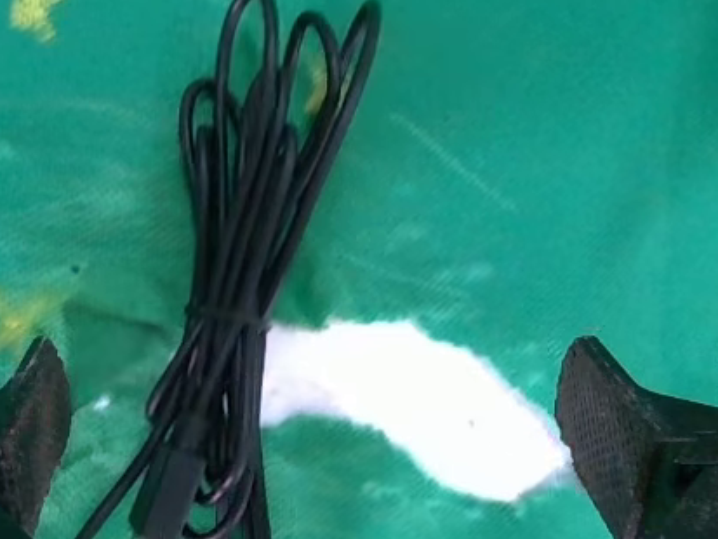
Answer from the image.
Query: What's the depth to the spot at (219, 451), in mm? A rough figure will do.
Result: 141mm
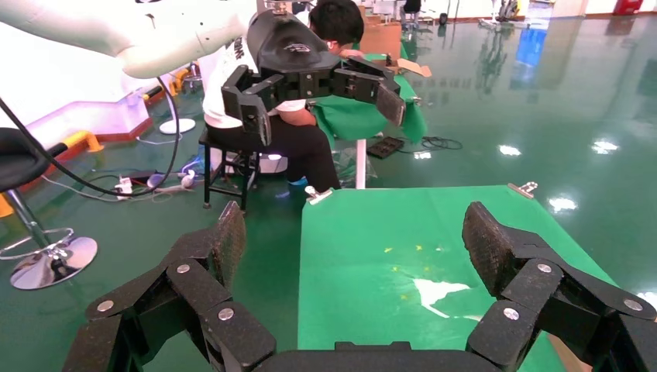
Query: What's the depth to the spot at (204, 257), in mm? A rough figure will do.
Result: 104mm
